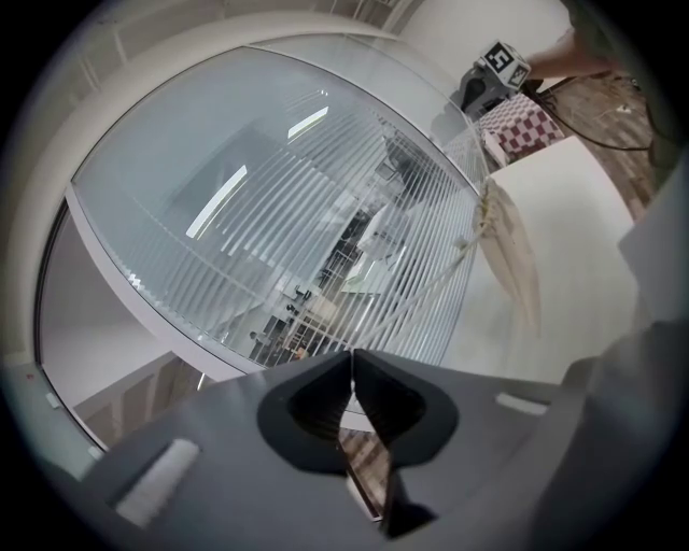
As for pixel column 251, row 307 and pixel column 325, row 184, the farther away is pixel column 325, row 184.
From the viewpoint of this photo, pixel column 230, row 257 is 32.5 centimeters away.
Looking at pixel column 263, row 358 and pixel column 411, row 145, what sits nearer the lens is pixel column 263, row 358.
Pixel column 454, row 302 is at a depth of 51.5 centimeters.
